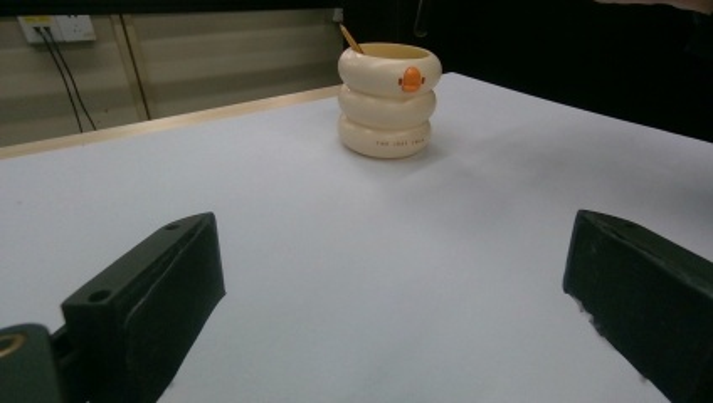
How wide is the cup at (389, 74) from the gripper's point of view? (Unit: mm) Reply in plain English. The breadth of the cup at (389, 74) is about 96 mm.
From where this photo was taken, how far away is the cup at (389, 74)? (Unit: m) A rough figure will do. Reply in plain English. Seen from the camera, the cup at (389, 74) lies at a depth of 0.33 m.
